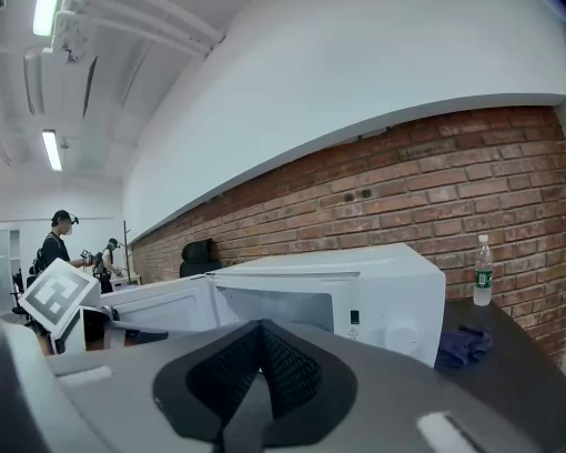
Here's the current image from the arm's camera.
Range to the surface at <242, 260>? Use inches. Number only. 39.7
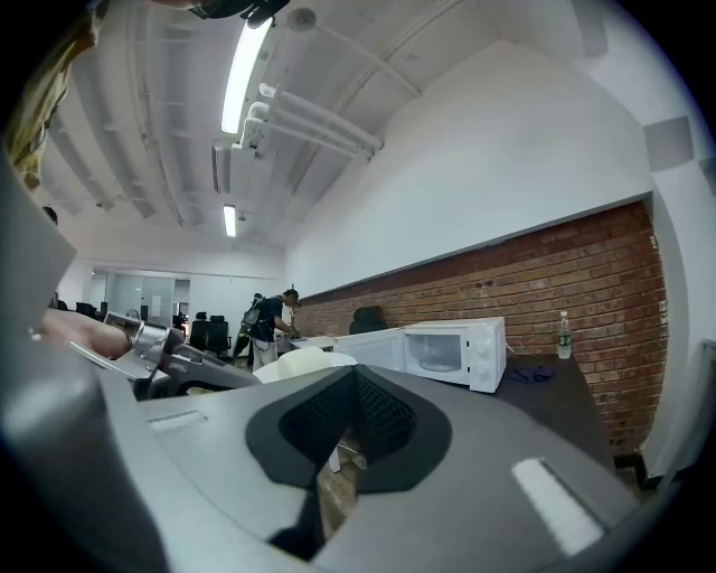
Range to the surface at <465, 218>? Use inches. Number only. 35.3
